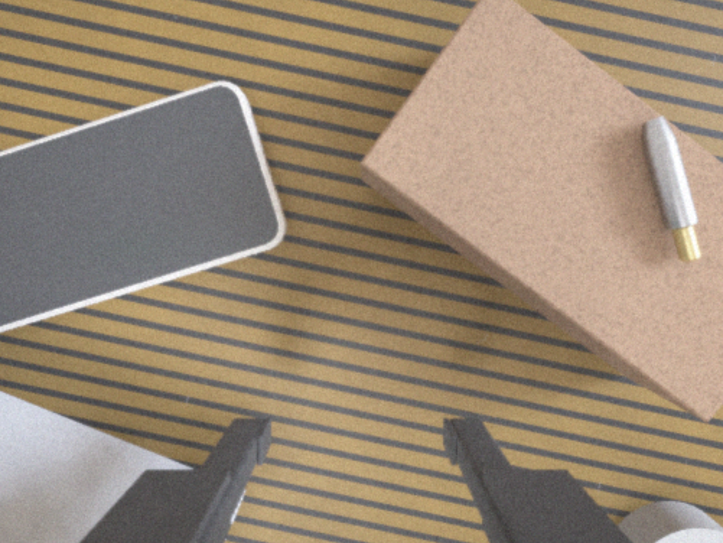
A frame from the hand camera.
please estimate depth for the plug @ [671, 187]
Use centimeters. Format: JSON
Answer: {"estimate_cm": 14}
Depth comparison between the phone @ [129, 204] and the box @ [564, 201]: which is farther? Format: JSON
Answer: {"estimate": "phone"}
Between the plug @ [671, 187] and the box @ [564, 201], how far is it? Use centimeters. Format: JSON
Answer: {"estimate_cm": 3}
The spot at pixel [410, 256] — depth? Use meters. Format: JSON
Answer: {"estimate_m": 0.20}
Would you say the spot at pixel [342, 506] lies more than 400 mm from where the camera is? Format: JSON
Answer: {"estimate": false}
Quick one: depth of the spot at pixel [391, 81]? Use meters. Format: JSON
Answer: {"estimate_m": 0.19}
